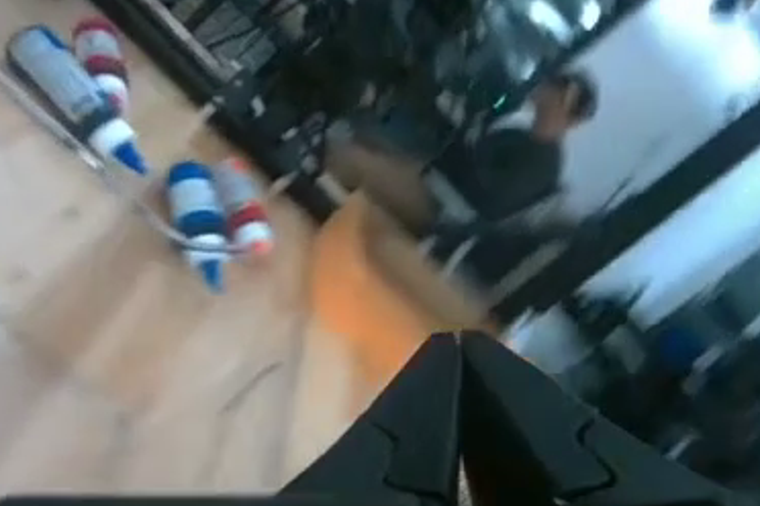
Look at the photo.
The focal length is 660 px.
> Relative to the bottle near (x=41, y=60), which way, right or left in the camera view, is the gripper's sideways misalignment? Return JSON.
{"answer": "right"}
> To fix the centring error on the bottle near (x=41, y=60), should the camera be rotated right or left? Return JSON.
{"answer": "left"}
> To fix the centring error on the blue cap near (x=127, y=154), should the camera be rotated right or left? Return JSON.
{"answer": "left"}
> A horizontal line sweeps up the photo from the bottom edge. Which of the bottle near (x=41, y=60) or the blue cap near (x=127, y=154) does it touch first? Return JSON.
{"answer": "the blue cap"}
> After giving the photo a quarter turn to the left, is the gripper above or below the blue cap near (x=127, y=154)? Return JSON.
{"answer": "above"}
